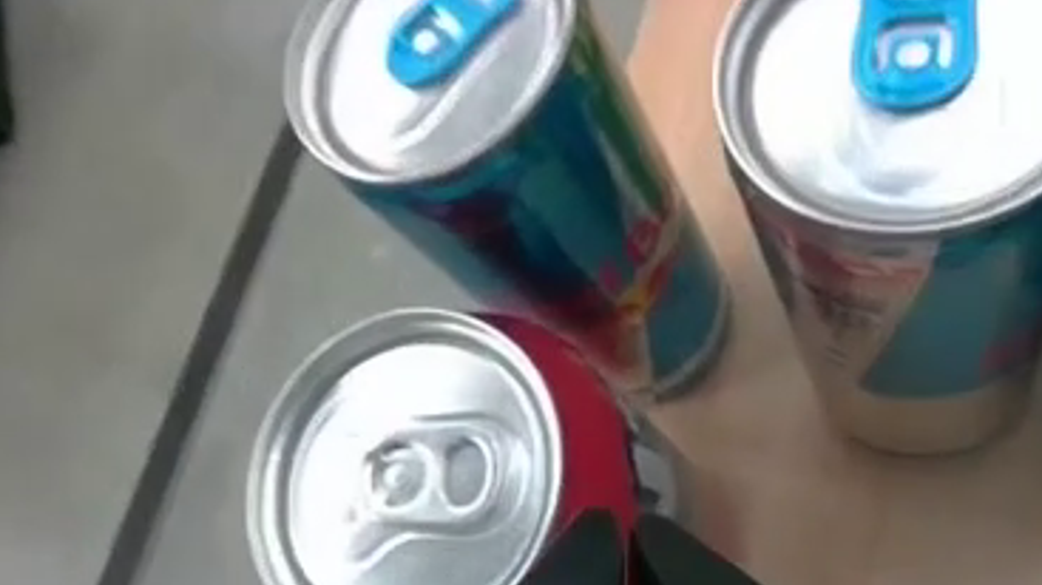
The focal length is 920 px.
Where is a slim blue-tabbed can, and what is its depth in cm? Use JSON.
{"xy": [458, 97], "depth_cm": 13.7}
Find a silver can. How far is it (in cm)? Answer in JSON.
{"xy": [932, 58], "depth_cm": 11.1}
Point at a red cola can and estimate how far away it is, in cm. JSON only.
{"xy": [452, 435], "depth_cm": 13.2}
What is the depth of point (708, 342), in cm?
23.6
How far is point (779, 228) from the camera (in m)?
0.12
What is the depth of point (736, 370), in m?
0.25
